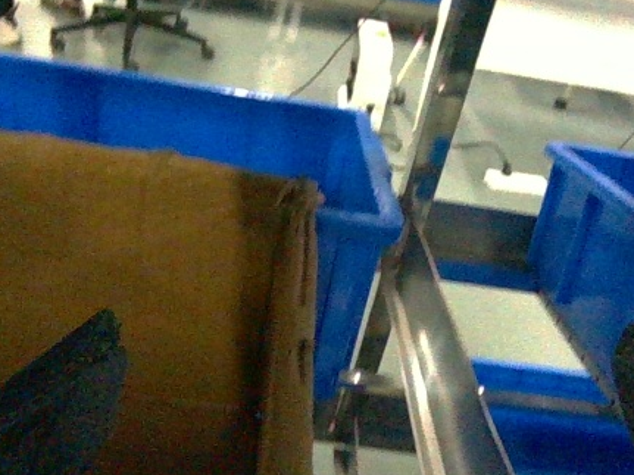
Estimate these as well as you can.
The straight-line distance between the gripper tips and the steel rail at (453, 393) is 42 cm.
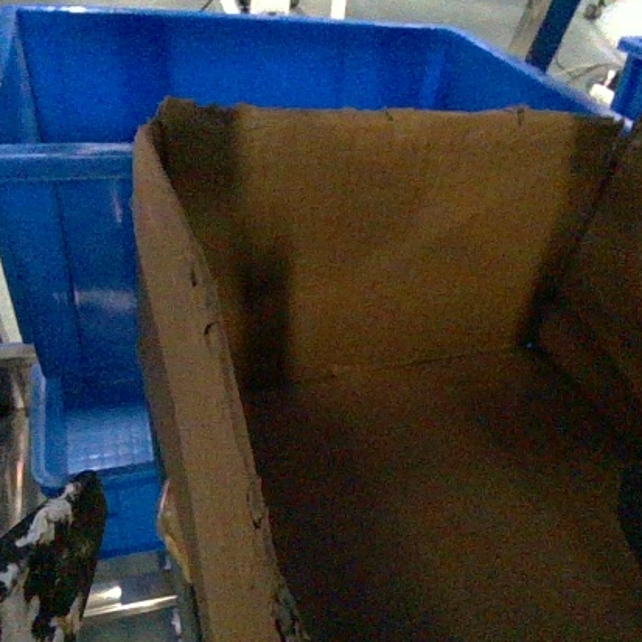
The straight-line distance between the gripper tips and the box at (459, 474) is 33 cm.
